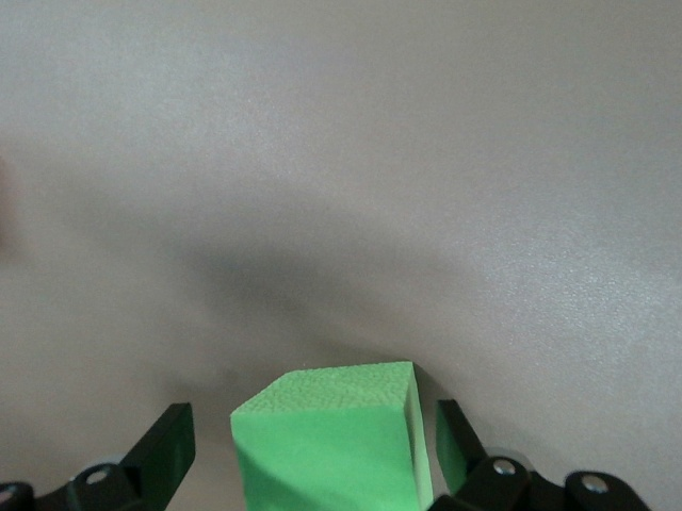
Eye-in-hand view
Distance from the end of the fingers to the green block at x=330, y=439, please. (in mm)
approx 34 mm
